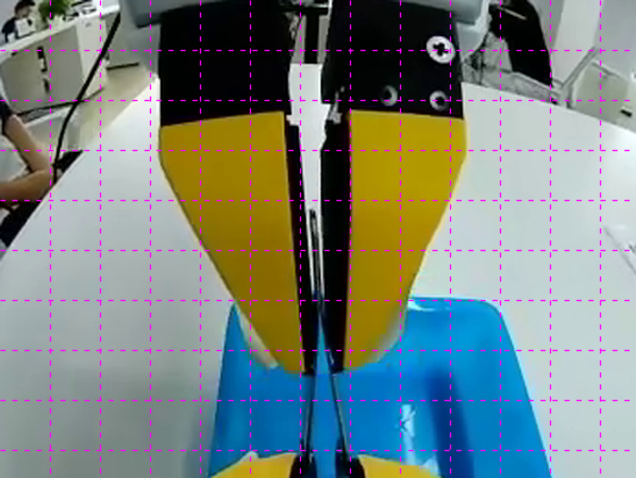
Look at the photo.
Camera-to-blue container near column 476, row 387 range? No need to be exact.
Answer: 0.16m
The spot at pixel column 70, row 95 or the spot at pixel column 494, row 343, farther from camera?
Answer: the spot at pixel column 70, row 95
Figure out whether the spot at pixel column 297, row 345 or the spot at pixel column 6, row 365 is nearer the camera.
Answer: the spot at pixel column 297, row 345
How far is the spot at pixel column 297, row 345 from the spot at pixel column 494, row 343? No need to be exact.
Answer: 0.12m
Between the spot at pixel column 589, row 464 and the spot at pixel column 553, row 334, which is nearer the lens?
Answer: the spot at pixel column 589, row 464
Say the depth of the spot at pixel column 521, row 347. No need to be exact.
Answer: 0.21m
